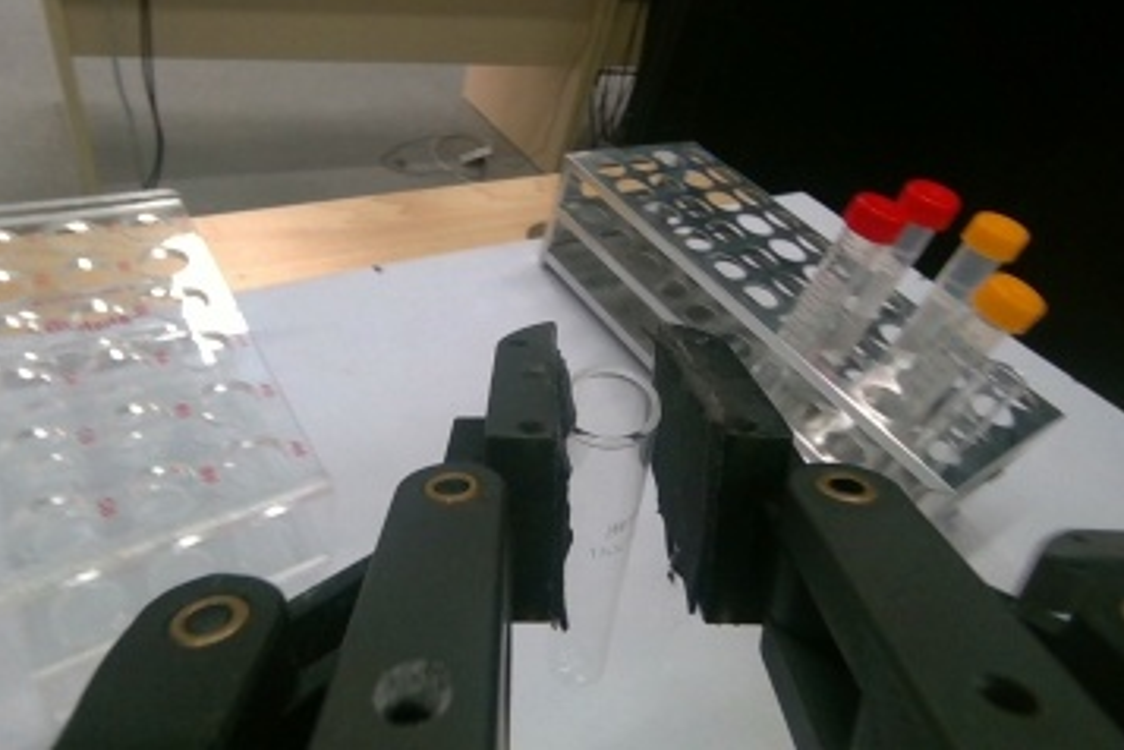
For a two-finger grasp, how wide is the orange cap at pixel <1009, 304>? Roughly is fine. 2 centimeters
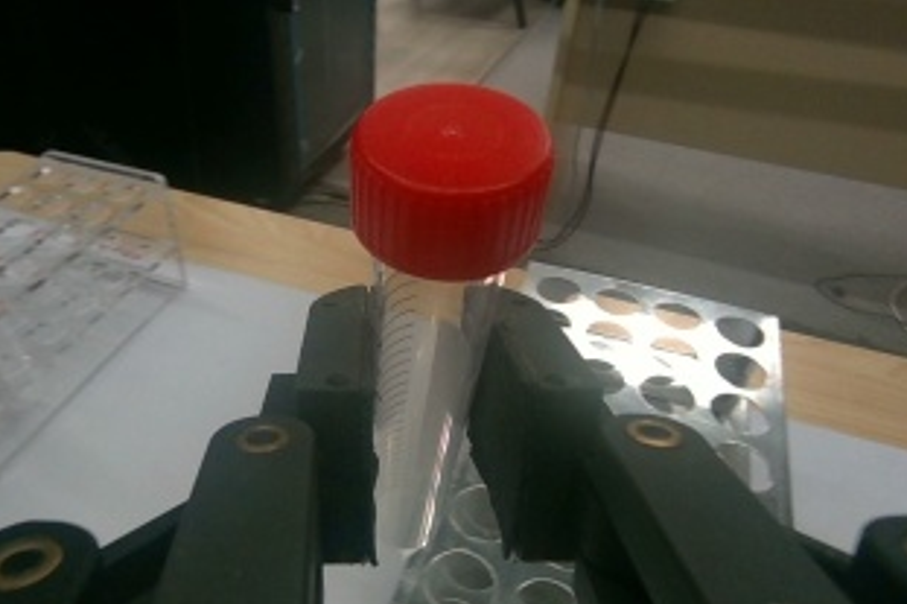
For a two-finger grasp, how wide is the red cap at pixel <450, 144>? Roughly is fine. 2 centimeters
